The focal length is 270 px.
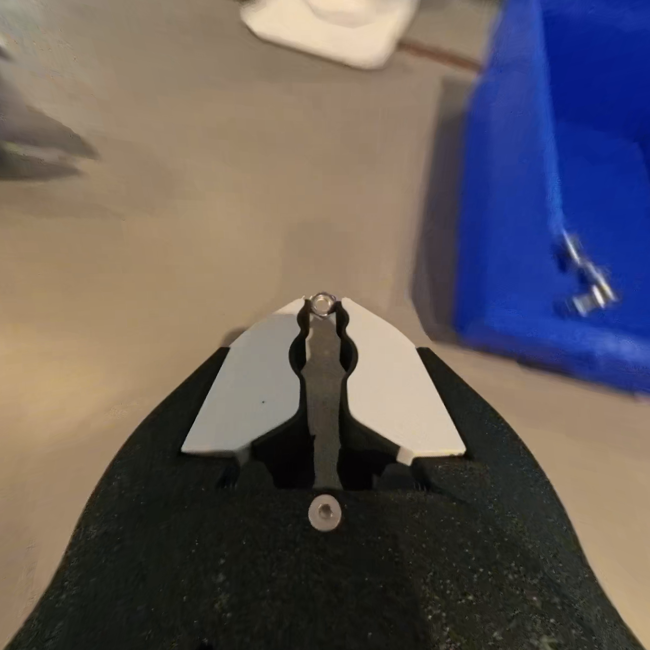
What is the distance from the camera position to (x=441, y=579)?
0.04 m

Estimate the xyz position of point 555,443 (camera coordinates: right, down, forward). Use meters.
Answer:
(0.146, 0.075, 0.172)

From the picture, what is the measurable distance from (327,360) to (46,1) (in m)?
0.52

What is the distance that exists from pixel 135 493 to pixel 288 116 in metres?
0.32

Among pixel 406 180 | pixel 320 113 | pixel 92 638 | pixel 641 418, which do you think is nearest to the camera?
pixel 92 638

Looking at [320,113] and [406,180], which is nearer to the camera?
[406,180]

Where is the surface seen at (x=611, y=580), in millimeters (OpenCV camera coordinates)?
(154, 138, 147)

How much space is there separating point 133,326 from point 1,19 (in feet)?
1.35

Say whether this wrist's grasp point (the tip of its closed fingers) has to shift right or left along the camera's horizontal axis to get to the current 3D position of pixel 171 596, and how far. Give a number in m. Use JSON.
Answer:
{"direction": "left", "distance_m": 0.022}

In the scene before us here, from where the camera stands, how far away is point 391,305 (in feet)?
0.66

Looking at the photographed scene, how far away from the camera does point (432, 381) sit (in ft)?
0.26

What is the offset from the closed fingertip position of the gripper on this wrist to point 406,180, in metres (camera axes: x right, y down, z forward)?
(0.074, -0.121, 0.106)

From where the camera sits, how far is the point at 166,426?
68 millimetres

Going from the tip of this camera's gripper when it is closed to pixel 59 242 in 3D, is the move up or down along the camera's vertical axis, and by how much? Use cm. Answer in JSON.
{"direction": "up", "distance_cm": 5.0}

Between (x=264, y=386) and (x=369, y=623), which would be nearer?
(x=369, y=623)

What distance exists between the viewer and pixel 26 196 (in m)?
0.21

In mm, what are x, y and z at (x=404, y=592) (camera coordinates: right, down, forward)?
(12, 39, 40)

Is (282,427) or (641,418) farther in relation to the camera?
(641,418)

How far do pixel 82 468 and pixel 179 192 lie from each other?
8.00 inches

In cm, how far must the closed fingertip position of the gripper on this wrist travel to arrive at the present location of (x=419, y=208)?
15.5

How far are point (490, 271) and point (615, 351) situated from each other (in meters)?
0.07

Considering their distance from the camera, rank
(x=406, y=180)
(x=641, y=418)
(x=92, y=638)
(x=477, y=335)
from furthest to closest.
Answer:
(x=406, y=180) → (x=641, y=418) → (x=477, y=335) → (x=92, y=638)

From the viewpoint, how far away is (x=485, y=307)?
0.471 ft

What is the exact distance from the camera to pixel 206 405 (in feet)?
0.24

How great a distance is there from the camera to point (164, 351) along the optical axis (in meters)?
0.18

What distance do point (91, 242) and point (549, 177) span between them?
0.917 feet

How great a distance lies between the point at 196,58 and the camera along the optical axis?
293mm
